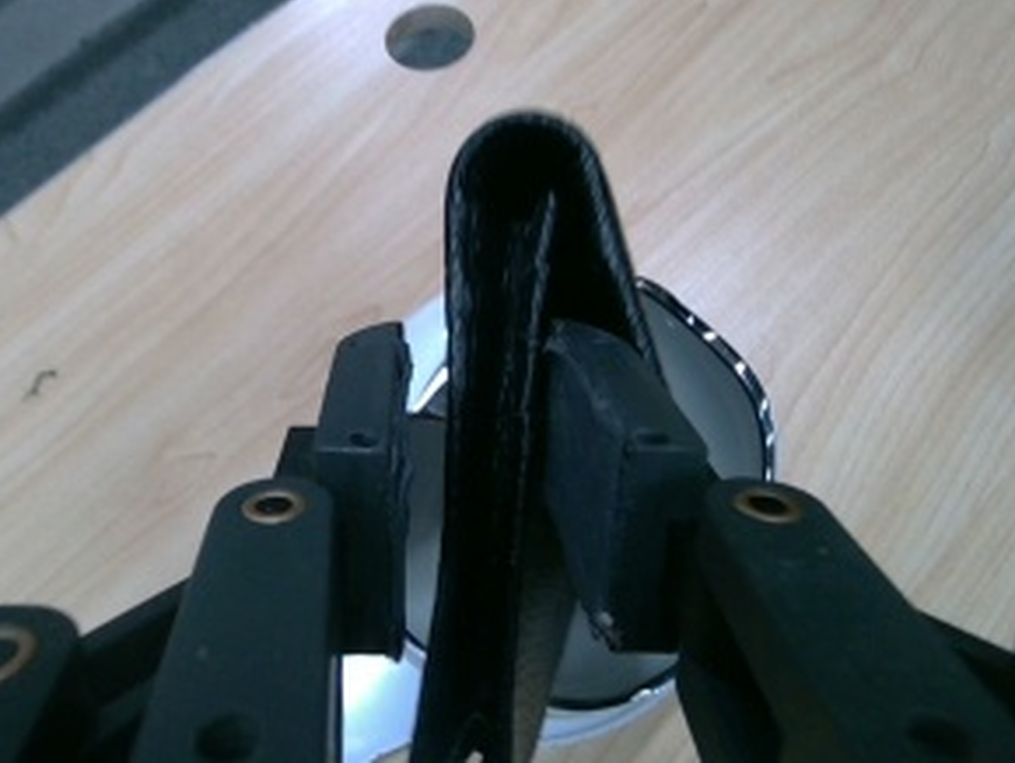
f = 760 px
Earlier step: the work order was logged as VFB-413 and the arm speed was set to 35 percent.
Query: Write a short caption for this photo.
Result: Gripper around a folded black item
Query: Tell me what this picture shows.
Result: A black two-fingered gripper is around a folded black leather-like item above a round, shiny-rimmed object on a light wood-grain surface.
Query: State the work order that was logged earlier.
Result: The work order logged was VFB-413.
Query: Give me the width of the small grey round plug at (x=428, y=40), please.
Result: 48 mm.
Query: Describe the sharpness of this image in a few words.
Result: Slightly soft and grainy
